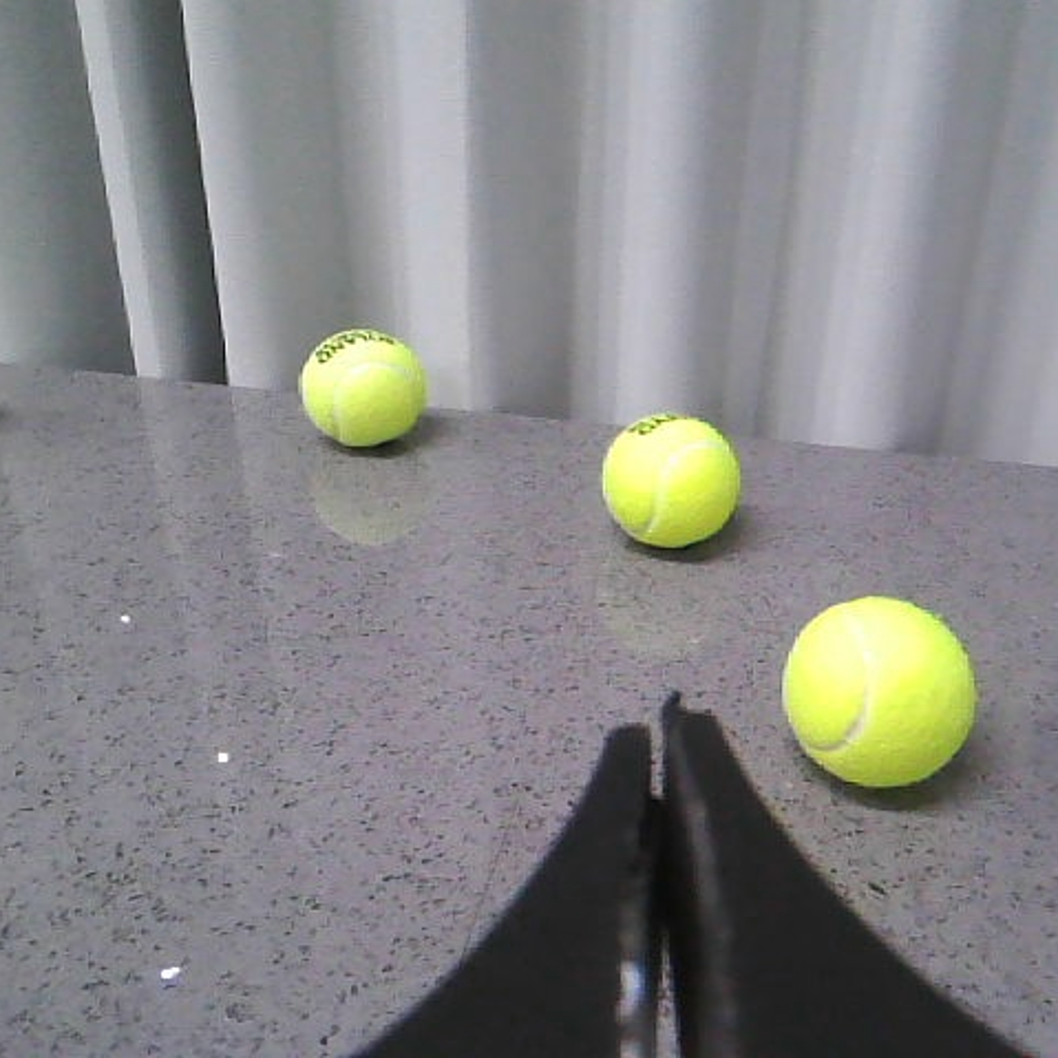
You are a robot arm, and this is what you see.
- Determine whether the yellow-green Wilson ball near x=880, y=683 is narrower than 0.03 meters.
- no
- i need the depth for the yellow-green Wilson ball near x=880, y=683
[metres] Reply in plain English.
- About 0.365 meters from the camera.
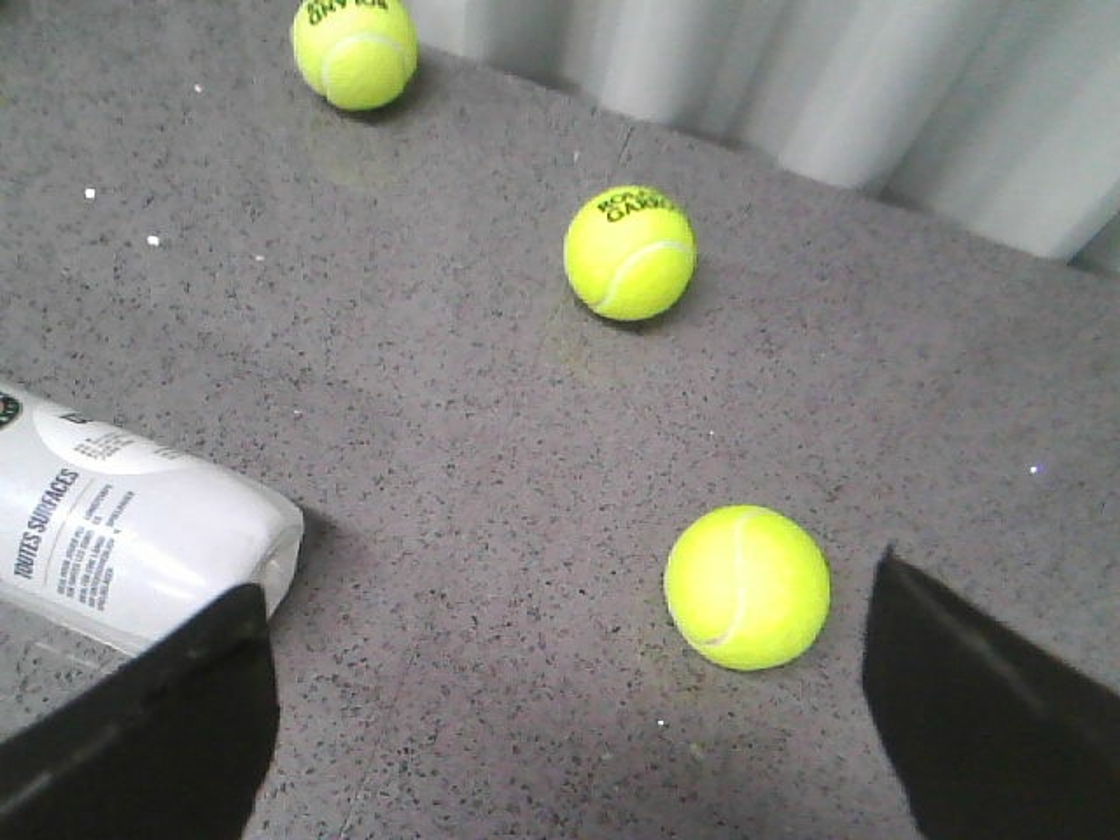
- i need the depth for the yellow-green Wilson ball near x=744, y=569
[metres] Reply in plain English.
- About 0.337 meters from the camera.
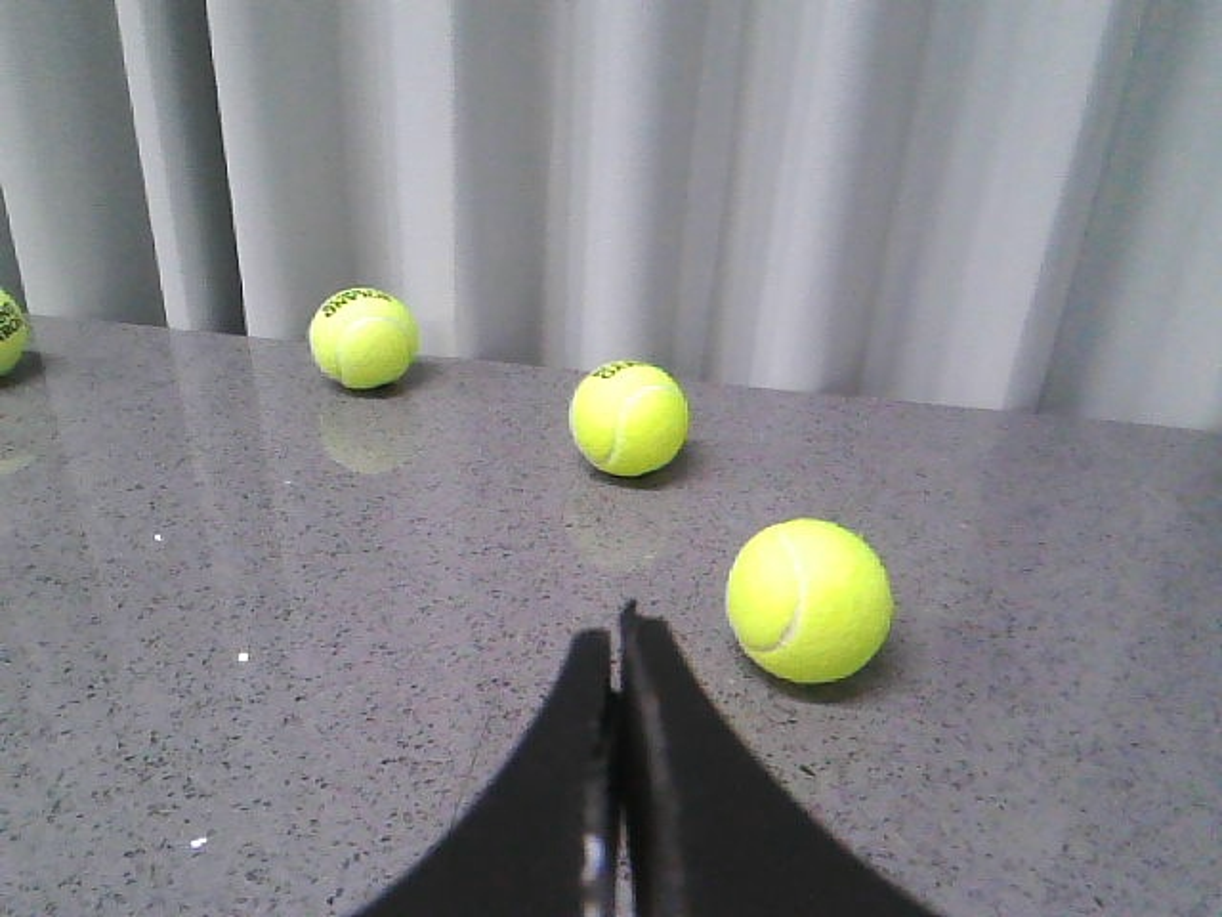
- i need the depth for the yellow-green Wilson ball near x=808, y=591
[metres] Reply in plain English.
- About 0.365 meters from the camera.
